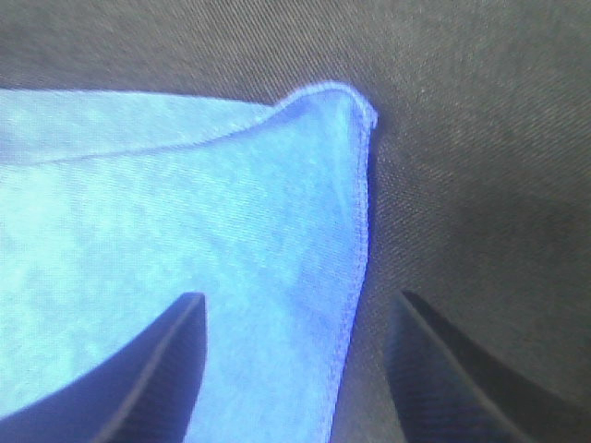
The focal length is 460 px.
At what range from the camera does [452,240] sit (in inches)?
7.40

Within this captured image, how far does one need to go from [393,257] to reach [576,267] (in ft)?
0.230

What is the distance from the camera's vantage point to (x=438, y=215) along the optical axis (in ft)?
0.624

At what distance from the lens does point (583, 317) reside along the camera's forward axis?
0.587 ft

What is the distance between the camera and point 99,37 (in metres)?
0.214

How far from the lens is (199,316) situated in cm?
11.3

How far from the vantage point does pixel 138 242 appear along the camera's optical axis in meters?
0.195

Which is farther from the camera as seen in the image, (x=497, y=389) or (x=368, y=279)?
(x=368, y=279)

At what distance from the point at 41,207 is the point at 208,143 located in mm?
77

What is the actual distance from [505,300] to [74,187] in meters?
0.184

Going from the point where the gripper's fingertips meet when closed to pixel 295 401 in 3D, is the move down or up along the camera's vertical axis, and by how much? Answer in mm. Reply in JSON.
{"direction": "down", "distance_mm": 45}

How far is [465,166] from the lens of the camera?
19.3cm

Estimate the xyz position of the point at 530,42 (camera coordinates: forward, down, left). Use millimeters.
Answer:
(200, -70, -100)

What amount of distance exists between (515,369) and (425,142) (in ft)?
0.314

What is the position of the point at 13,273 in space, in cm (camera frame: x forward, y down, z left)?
(19.7, 2.9, 11.9)

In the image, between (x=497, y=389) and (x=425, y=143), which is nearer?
(x=497, y=389)

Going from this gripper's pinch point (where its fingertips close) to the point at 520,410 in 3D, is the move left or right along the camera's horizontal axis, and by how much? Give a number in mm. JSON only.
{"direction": "right", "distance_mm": 33}

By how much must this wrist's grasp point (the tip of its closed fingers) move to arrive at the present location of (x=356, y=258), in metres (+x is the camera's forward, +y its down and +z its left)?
(0.066, -0.010, -0.025)

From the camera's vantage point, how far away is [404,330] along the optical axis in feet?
0.349

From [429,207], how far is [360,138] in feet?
0.132

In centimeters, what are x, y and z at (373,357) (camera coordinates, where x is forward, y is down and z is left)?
(18.2, 6.0, -3.1)

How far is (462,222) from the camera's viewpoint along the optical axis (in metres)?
0.189

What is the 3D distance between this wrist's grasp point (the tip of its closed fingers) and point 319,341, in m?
0.067

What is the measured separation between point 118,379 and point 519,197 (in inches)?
6.60
